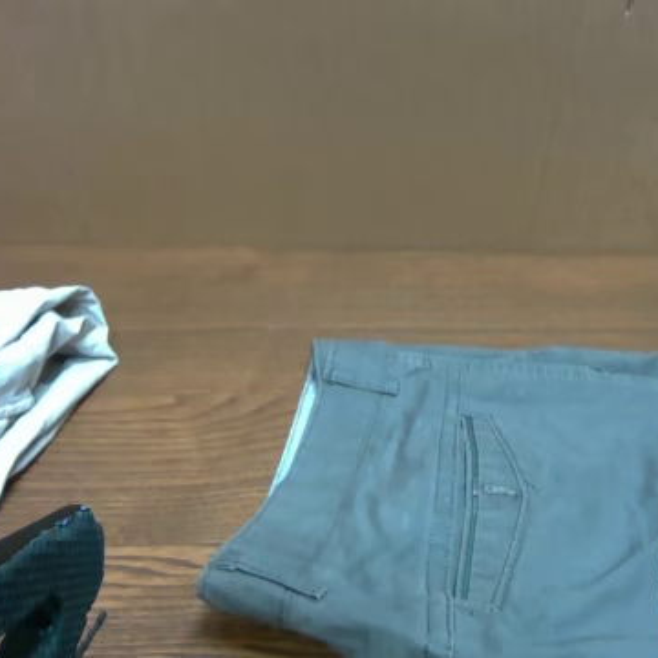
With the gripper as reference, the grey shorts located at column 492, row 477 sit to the right.
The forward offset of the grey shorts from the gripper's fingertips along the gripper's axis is eight inches.
